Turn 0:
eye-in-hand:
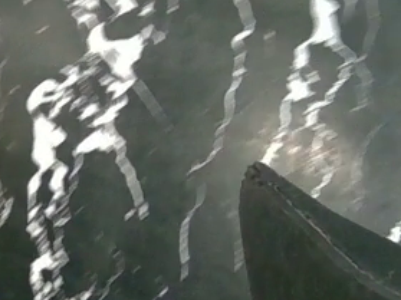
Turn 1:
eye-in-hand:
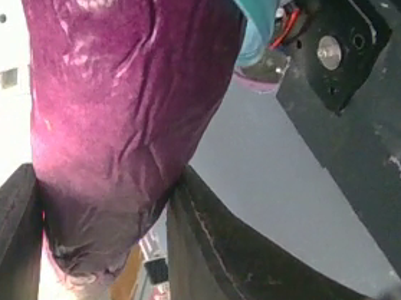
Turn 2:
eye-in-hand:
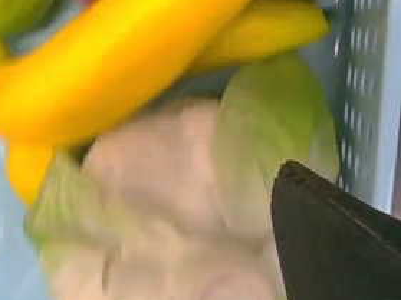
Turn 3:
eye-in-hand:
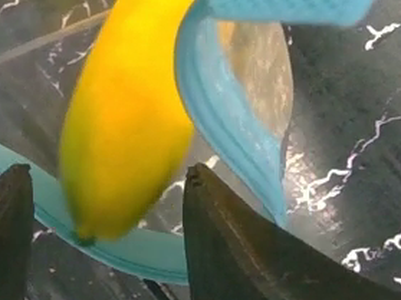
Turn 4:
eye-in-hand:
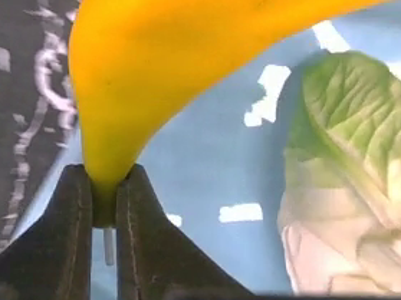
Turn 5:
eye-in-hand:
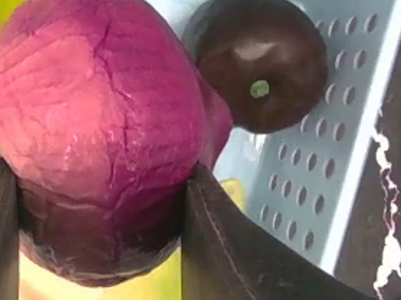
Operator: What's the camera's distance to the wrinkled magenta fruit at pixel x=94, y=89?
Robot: roughly 12.0 cm
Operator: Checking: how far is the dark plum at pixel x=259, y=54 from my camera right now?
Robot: roughly 25.2 cm
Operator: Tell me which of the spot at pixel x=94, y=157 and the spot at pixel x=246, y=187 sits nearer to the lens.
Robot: the spot at pixel x=94, y=157
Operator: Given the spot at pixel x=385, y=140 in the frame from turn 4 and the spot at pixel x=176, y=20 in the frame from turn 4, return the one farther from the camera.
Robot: the spot at pixel x=385, y=140 in the frame from turn 4
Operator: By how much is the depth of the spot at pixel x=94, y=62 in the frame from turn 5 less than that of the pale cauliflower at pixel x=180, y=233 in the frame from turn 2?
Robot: 8.9 cm
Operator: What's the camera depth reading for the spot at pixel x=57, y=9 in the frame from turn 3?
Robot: roughly 28.9 cm
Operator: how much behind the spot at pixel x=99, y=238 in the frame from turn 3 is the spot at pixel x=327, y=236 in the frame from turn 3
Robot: roughly 15.1 cm
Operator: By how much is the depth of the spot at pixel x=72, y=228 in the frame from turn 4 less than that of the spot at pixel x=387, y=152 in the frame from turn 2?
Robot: 10.3 cm
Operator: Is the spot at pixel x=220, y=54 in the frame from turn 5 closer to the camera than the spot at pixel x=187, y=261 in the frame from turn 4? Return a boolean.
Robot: false
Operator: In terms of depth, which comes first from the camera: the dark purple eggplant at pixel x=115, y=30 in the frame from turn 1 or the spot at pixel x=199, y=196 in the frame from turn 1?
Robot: the dark purple eggplant at pixel x=115, y=30 in the frame from turn 1
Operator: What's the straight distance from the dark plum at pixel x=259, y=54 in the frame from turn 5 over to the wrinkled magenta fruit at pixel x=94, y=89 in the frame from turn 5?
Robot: roughly 14.2 cm
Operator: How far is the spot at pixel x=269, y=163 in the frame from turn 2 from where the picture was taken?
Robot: roughly 20.7 cm
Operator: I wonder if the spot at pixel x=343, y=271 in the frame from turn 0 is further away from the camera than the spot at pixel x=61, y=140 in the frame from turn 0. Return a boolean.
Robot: false
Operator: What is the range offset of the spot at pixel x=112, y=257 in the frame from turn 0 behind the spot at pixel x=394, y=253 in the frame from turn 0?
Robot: roughly 25.1 cm
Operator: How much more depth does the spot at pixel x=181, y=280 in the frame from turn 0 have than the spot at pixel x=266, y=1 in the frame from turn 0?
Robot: roughly 5.2 cm
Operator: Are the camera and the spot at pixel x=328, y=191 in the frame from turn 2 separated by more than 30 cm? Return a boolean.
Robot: false
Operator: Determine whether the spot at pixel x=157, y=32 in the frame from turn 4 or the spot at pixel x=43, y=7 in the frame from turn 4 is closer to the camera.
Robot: the spot at pixel x=157, y=32 in the frame from turn 4
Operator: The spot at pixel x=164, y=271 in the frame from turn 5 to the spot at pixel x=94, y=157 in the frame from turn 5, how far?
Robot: roughly 12.2 cm
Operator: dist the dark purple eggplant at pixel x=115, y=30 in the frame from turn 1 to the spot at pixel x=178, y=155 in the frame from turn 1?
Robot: roughly 3.5 cm
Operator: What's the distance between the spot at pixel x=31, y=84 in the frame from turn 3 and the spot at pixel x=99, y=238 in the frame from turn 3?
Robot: roughly 17.6 cm
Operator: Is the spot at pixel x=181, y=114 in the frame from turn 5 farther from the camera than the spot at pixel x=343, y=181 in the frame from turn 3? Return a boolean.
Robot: false
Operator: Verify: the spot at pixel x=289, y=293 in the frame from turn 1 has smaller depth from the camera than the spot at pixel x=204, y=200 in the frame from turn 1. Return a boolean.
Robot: true
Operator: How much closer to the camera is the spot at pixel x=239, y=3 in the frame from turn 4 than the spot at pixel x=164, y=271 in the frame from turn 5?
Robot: 13.9 cm
